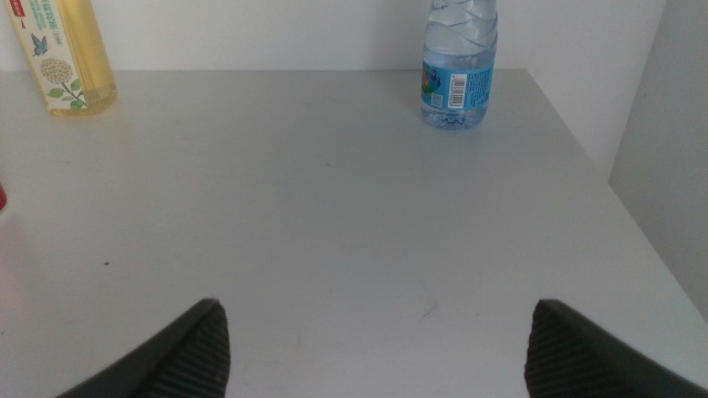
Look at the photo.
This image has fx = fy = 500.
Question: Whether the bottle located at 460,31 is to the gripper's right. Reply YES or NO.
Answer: YES

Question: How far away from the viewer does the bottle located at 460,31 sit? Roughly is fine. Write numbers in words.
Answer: forty-three centimetres

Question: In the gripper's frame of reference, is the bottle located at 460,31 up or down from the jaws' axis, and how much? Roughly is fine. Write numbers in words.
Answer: up six centimetres

